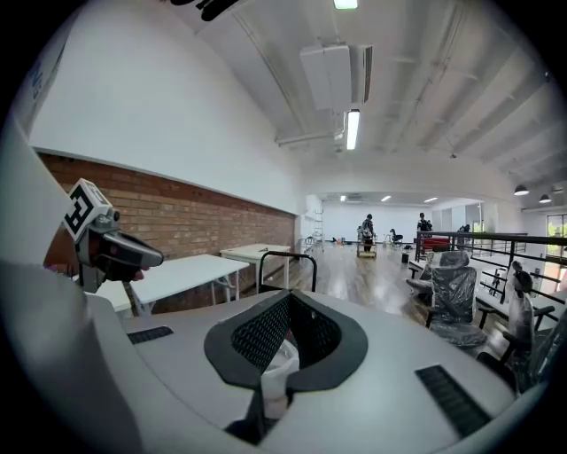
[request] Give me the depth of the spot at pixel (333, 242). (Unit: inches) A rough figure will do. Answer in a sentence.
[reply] In this image, the depth of the spot at pixel (333, 242) is roughly 237 inches.
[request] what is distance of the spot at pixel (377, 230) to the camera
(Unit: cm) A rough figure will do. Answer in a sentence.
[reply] The range from the camera to the spot at pixel (377, 230) is 529 centimetres.
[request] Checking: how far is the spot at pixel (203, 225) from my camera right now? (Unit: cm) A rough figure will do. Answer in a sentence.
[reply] The distance between the lens and the spot at pixel (203, 225) is 126 centimetres.
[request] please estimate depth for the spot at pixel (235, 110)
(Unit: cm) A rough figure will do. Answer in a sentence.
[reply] The spot at pixel (235, 110) has a depth from the camera of 133 centimetres.
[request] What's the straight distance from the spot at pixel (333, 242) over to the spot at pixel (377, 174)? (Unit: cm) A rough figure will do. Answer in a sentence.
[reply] Measured in 3D, the distance from the spot at pixel (333, 242) to the spot at pixel (377, 174) is 356 centimetres.
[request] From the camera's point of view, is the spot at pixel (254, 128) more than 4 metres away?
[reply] no
